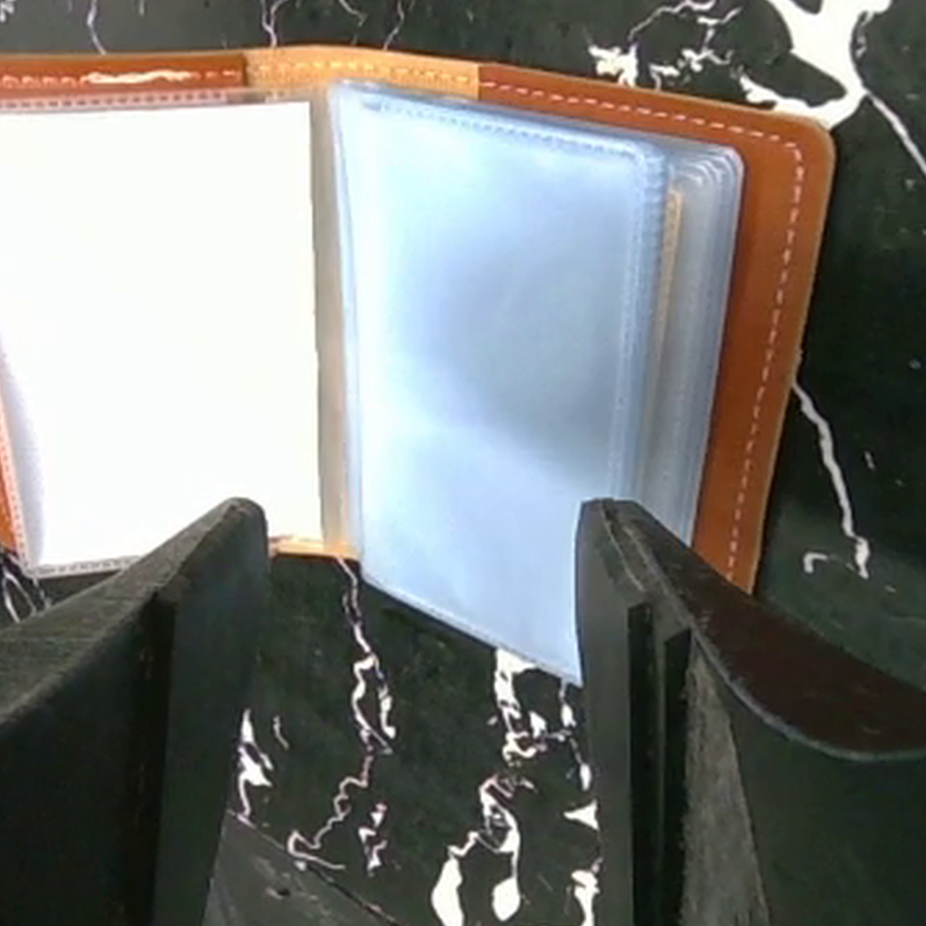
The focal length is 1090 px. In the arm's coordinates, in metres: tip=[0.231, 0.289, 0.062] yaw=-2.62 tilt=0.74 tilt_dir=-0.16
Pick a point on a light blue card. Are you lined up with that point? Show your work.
Light blue card: pixel (490, 377)
Going straight down, the gripper lands at: (542, 431)
Offset right in the image ≈ -0.010 m
Offset up in the image ≈ 0.007 m
Image right, in the arm's axes = (cos(yaw), sin(yaw)) = (cos(-2.62), sin(-2.62)) = (-0.867, -0.498)
Image up, in the arm's axes = (-sin(yaw), cos(yaw)) = (0.498, -0.867)
Move = offset right × image right + offset up × image up = -0.010 × (-0.867, -0.498) + 0.007 × (0.498, -0.867) = (0.012, -0.001) m
Target = tip + move = (0.231, 0.289) + (0.012, -0.001) = (0.243, 0.288) m
Distance to move = √(0.012² + (-0.001)²) = 0.012 m
Lined up (within 0.02 m)? 0.012 < 0.02, so yes
